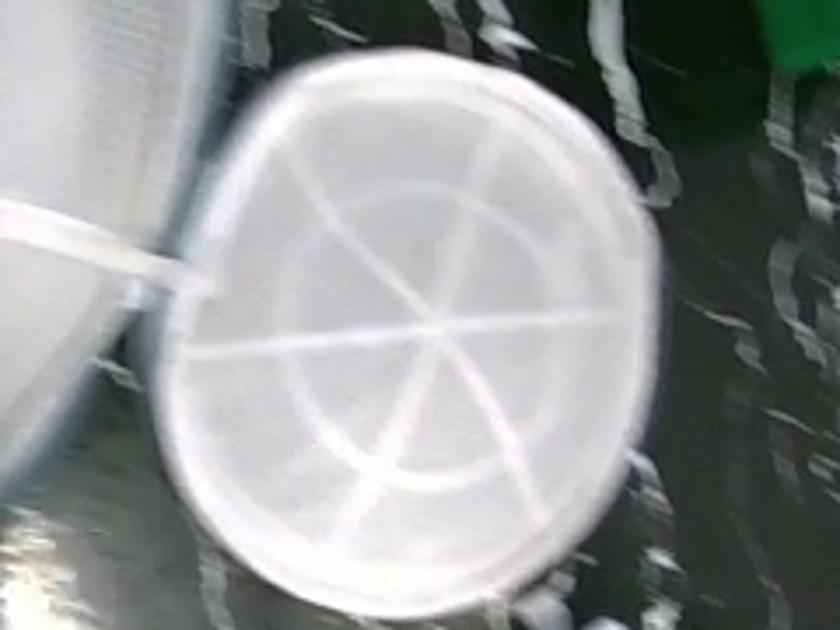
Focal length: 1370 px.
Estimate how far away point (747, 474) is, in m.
0.45
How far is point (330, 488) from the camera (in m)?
0.38
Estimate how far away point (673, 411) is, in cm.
43.8
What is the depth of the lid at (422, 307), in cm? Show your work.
Real size ≈ 16.2 cm
Edge pixels: (316, 598), (507, 76)
Size in the image = sqrt((507 - 316)^2 + (598 - 76)^2) = 556 px
Distance from the camera = focal length * real size / size in the image = 1370 * 16.2 / 556 = 39.9 cm
